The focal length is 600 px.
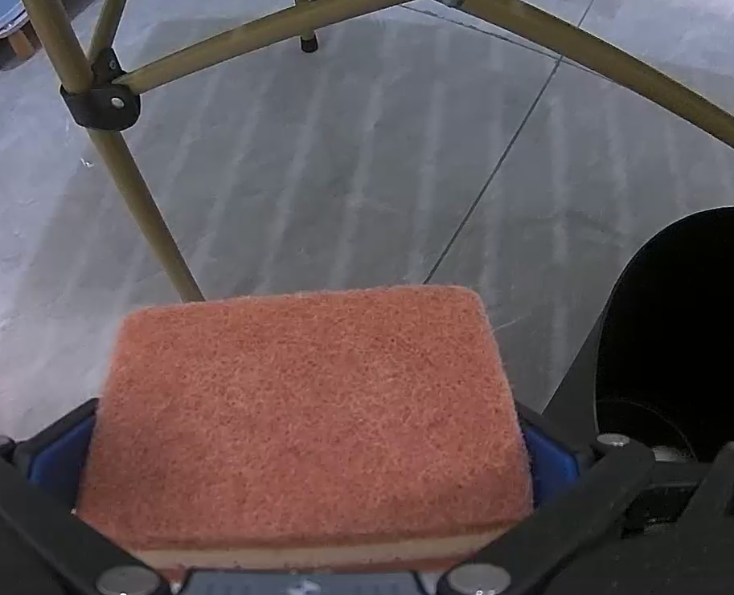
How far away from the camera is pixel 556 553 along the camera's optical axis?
0.225 feet

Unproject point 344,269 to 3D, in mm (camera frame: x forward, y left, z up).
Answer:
(598, 22, 28)

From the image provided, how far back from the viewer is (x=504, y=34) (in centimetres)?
75.6

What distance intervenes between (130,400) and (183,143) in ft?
2.065

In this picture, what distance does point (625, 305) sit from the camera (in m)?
0.299

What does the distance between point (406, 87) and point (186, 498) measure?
681 mm

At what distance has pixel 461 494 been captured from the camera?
111mm

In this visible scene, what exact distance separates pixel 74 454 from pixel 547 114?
684mm

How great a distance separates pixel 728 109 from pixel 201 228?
27.47 inches

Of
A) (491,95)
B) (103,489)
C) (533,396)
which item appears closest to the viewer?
(103,489)

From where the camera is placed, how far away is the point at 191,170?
671 mm

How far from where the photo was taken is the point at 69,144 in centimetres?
71.0

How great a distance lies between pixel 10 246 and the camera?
0.637 m

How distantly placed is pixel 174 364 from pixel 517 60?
28.35 inches

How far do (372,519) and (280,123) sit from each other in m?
0.650

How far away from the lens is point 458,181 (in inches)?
25.22

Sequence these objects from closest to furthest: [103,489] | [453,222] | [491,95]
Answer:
[103,489] → [453,222] → [491,95]

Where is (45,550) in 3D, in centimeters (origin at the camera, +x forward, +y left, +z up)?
(6.2, 3.9, -3.2)

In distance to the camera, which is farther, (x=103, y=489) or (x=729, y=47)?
(x=729, y=47)

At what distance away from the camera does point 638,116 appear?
675 millimetres

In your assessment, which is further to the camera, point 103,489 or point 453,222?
point 453,222

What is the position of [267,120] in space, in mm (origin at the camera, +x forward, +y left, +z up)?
(701, 119, 216)

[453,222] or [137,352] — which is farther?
[453,222]
